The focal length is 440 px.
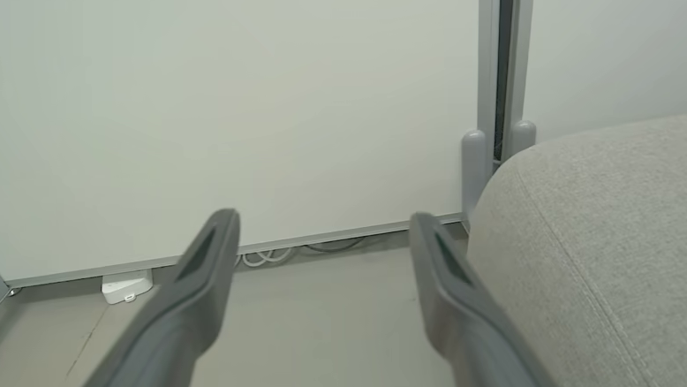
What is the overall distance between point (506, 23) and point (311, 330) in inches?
22.39

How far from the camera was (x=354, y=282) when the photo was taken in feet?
2.637

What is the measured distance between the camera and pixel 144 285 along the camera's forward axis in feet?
2.786

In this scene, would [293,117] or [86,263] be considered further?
[86,263]

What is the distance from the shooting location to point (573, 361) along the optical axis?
0.911 ft

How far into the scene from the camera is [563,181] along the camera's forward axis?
0.384 meters

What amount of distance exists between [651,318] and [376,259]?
613 mm

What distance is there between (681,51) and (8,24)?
1.000m

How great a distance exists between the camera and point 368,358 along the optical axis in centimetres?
66.1

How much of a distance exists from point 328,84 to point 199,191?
293 millimetres

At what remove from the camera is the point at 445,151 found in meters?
0.735

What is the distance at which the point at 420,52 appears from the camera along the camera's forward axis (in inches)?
25.35

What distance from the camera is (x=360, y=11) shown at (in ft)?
1.991

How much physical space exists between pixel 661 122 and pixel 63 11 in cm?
74.8

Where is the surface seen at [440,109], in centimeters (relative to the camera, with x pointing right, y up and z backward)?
(15.2, 13.4, -69.4)

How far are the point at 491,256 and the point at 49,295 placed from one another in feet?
3.029

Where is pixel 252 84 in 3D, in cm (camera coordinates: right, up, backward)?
(-14.0, 16.5, -64.9)

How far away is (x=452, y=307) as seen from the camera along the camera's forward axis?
0.077 meters

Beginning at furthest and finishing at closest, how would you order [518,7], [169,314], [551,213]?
1. [518,7]
2. [551,213]
3. [169,314]

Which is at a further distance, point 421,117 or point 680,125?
point 421,117

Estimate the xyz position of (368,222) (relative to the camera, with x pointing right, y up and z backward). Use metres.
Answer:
(0.045, -0.054, -0.802)

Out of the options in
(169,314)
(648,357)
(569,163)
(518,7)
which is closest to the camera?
(169,314)

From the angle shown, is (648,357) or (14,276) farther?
(14,276)
